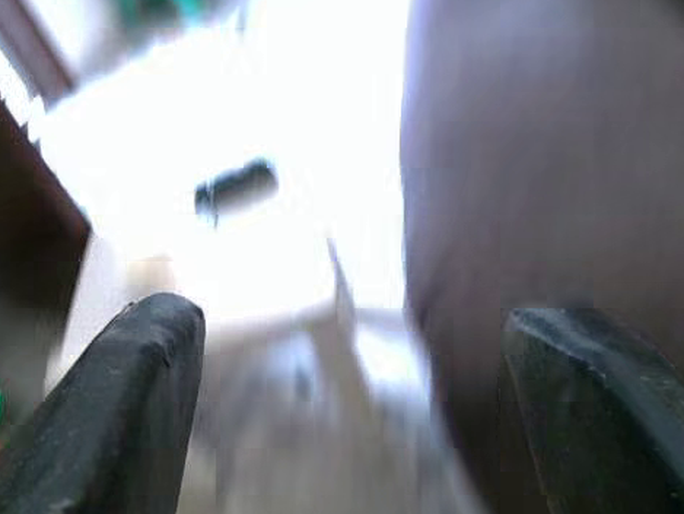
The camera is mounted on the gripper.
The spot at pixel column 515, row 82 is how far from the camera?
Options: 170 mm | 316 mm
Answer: 316 mm
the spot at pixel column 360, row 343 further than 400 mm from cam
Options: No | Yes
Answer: Yes
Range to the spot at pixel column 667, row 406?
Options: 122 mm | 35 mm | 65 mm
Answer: 65 mm
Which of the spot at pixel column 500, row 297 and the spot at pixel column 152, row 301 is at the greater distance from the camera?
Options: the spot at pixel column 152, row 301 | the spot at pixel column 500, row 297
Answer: the spot at pixel column 500, row 297
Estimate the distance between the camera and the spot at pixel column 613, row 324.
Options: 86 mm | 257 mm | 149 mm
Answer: 86 mm
